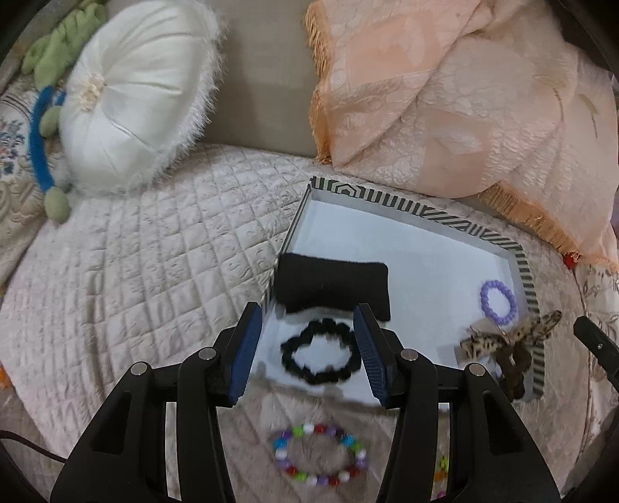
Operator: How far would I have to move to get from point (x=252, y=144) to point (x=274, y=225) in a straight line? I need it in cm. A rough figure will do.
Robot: 23
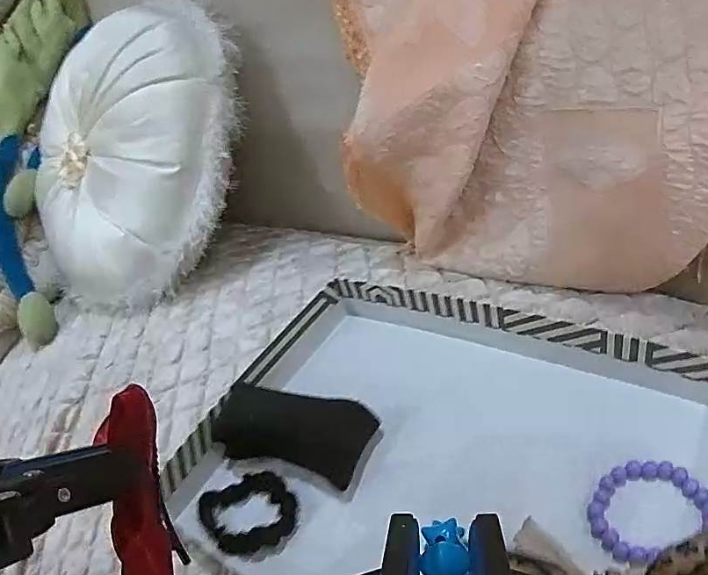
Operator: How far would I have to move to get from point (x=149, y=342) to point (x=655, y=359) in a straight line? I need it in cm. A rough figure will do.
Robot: 47
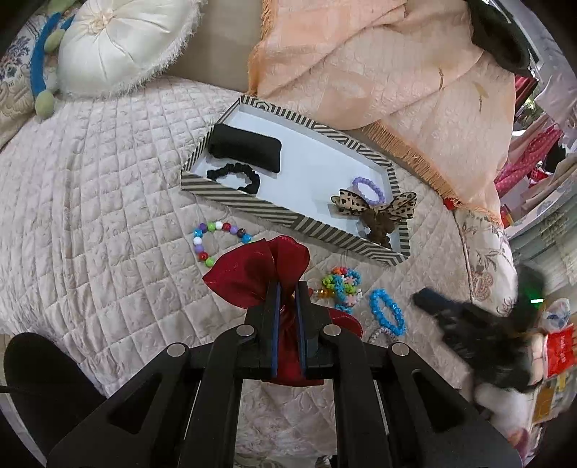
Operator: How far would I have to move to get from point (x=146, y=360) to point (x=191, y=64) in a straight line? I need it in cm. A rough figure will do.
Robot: 61
